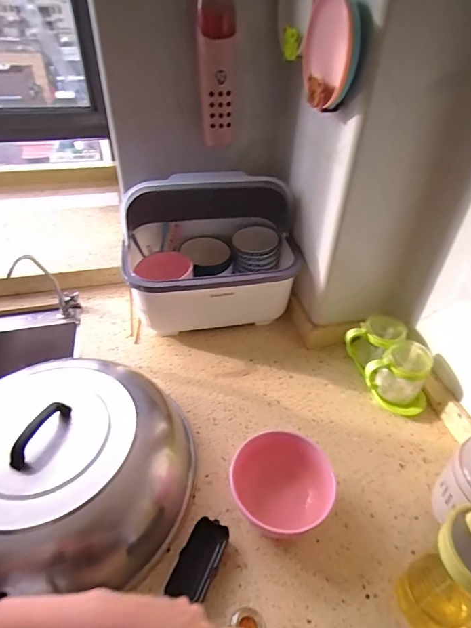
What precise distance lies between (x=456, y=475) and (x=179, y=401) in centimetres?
47.4

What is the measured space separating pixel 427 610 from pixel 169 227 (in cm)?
84.4

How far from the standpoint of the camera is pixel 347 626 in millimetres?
493

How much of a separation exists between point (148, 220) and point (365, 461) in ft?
2.34

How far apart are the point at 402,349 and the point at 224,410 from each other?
0.36 meters

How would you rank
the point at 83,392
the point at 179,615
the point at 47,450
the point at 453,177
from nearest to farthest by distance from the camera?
1. the point at 179,615
2. the point at 47,450
3. the point at 83,392
4. the point at 453,177

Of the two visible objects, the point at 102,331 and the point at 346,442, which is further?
the point at 102,331

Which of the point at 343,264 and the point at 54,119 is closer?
the point at 343,264

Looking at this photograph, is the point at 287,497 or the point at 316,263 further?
the point at 316,263

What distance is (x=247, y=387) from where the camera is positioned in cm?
78.1

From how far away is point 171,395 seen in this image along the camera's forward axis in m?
0.76

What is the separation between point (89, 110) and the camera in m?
1.35

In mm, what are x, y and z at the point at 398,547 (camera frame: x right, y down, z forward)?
(239, 343, 564)

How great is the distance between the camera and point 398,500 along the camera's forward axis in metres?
0.61

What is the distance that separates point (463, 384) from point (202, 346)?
0.54m

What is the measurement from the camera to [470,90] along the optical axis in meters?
0.63

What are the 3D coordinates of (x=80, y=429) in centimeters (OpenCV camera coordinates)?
(-25.7, 19.2, 64.6)

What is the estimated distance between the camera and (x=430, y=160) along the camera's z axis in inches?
28.26

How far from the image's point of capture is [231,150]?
0.88m

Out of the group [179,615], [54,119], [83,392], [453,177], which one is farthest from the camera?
[54,119]

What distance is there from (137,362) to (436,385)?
604mm

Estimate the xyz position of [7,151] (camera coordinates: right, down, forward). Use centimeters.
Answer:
(-85.6, -61.0, 144.3)

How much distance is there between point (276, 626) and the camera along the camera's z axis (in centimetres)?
49.3
